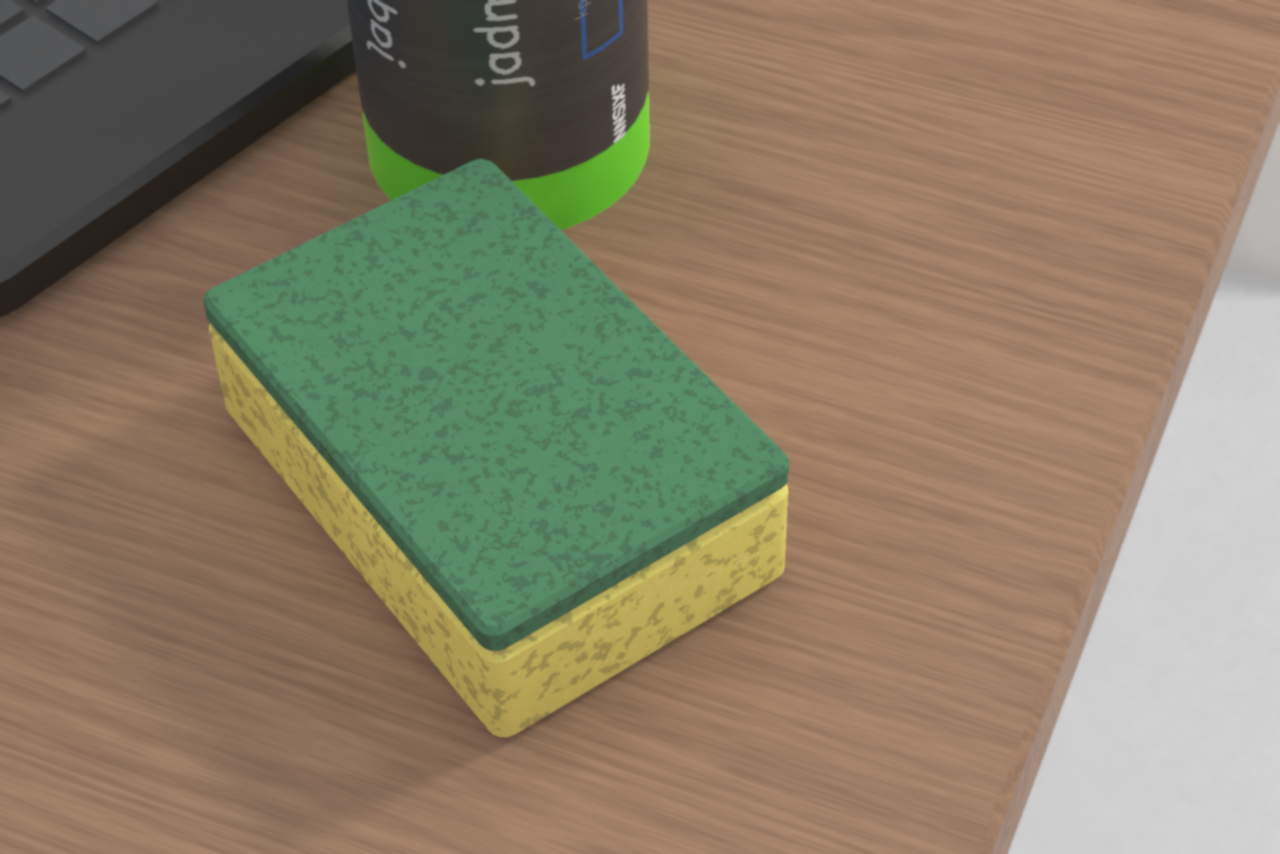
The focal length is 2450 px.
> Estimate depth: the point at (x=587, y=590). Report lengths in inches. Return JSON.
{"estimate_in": 14.8}
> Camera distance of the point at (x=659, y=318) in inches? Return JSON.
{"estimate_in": 17.8}
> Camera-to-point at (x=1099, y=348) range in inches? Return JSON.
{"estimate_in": 17.6}
